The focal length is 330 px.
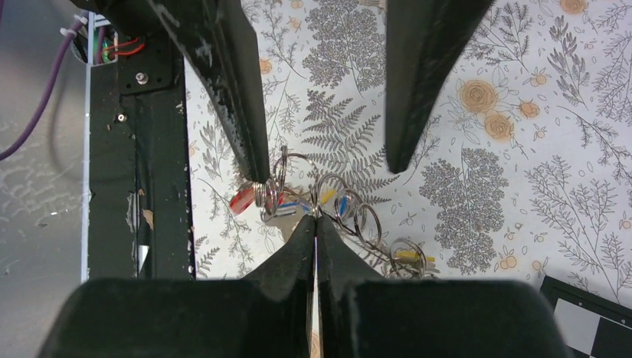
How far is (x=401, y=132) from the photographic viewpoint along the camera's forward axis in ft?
0.340

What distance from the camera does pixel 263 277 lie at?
0.079m

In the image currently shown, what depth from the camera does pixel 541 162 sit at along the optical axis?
0.343 meters

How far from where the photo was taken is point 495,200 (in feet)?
1.113

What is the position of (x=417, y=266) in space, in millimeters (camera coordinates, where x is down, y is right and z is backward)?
(88, 103, -332)

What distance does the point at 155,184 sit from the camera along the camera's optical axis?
0.384 metres

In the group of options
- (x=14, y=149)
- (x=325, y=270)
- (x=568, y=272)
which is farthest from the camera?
(x=14, y=149)

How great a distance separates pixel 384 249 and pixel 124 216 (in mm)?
292

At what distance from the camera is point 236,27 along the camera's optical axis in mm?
86

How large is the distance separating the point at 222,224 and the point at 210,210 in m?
0.022

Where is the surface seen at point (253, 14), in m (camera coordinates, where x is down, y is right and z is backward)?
(-0.209, -0.079, -0.421)

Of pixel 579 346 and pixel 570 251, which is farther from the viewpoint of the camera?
pixel 570 251

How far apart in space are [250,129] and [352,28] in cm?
34.7

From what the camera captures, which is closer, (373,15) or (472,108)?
(472,108)

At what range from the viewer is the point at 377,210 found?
350 millimetres

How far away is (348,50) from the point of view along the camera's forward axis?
395 millimetres

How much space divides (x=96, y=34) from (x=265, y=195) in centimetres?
32.7

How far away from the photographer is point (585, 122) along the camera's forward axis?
34.6 cm

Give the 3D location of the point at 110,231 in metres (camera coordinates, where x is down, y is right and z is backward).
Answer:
(0.059, -0.233, -0.374)

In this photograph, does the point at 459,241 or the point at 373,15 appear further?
the point at 373,15

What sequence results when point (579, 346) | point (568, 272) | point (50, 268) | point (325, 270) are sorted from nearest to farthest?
point (325, 270) → point (579, 346) → point (568, 272) → point (50, 268)

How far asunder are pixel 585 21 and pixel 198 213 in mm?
488
